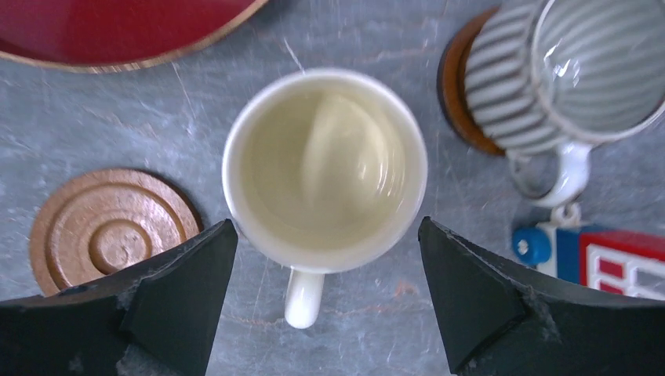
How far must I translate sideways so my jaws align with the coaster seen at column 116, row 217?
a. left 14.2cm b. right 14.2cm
a.
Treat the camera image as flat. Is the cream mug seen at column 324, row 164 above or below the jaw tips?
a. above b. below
a.
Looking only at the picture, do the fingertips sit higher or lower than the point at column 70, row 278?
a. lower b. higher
b.
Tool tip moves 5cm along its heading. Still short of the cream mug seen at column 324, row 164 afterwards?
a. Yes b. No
a.
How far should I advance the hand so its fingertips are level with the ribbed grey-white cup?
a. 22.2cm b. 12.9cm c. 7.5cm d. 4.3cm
b.
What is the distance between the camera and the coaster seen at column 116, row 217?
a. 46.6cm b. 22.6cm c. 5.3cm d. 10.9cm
b.
